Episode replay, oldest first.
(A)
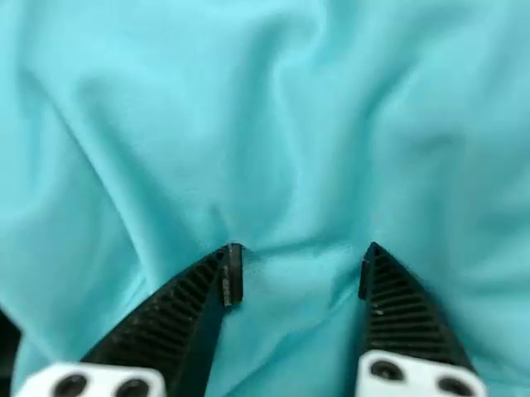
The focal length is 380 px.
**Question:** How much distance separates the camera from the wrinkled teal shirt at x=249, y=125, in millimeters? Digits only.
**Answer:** 127

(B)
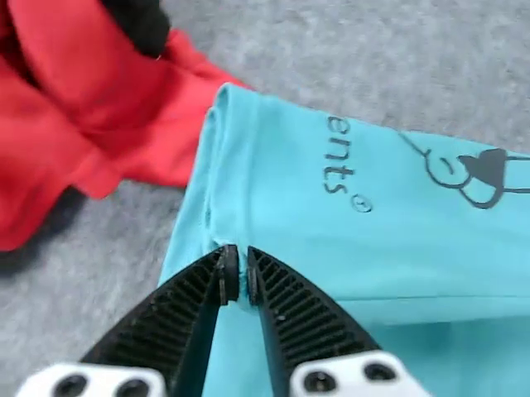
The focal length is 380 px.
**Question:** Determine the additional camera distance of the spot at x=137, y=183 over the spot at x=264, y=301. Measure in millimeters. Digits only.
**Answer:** 108

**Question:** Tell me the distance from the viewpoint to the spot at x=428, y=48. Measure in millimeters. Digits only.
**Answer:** 224

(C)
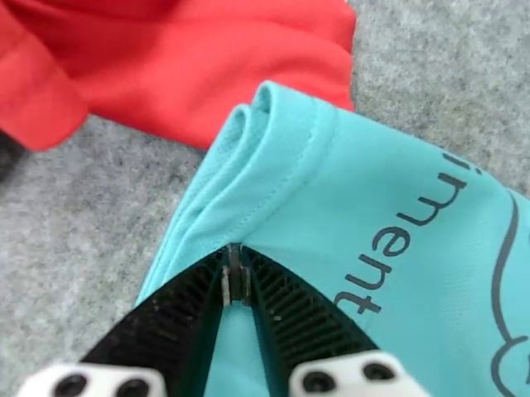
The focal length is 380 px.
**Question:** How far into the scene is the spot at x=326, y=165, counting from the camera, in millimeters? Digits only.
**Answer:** 113

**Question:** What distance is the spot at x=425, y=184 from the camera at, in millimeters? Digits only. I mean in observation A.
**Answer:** 118

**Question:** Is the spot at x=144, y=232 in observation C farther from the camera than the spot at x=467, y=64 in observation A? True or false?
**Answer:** true

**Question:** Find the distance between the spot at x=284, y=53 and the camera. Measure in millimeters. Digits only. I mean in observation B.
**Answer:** 220

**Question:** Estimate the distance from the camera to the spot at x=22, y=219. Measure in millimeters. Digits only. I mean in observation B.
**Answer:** 194

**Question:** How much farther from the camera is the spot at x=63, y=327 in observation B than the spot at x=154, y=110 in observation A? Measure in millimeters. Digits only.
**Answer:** 71

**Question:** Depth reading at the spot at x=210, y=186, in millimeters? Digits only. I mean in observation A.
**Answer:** 130

